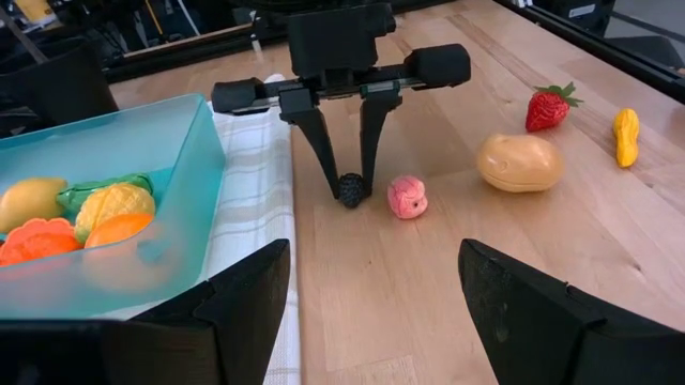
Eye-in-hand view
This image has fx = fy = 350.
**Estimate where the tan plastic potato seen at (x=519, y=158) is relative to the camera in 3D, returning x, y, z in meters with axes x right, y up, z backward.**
(0.117, 0.025, -0.233)

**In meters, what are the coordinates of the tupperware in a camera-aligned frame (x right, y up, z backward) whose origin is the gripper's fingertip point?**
(-0.199, 0.076, -0.234)

